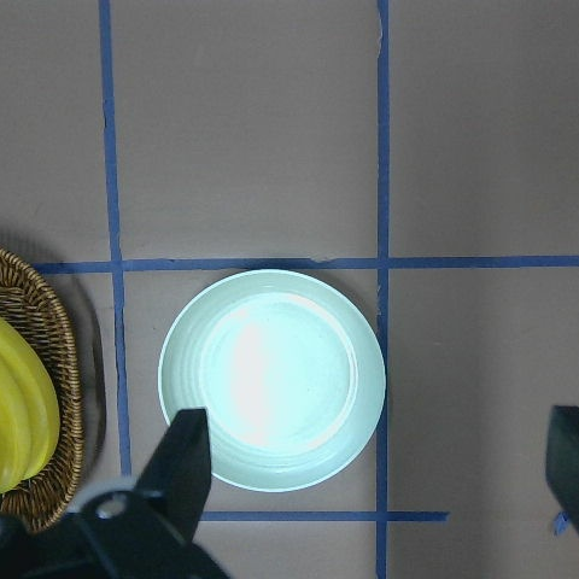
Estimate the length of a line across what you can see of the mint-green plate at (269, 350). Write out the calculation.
Physical size: about 20.0 cm
Edges: (199, 293), (348, 462)
Apparent size = sqrt((348 - 199)^2 + (462 - 293)^2) = 225 px
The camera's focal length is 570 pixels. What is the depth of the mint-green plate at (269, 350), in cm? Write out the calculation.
Distance from the camera = focal length * physical size / apparent size = 570 * 20.0 / 225 = 50.7 cm
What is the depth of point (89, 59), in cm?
48.8
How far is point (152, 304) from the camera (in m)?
0.51
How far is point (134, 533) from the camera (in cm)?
9.3
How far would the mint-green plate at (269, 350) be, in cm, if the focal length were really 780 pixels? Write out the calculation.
Distance from the camera = focal length * physical size / apparent size = 780 * 20.0 / 225 = 69.3 cm
